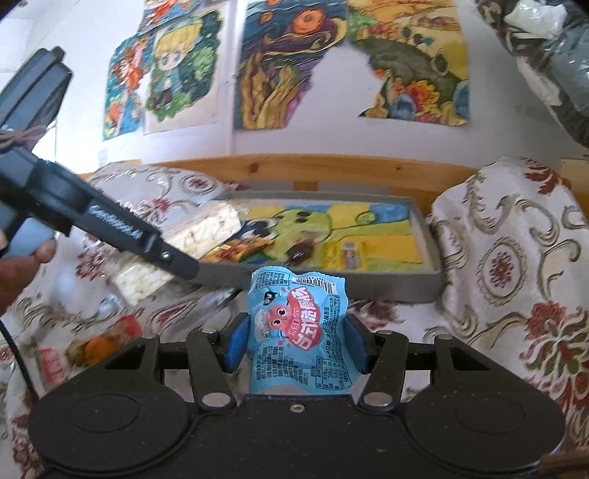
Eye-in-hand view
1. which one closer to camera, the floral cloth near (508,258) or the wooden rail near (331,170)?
The floral cloth
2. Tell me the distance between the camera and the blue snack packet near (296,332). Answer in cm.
Roughly 12.4 centimetres
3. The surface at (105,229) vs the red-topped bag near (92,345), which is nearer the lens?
The surface at (105,229)
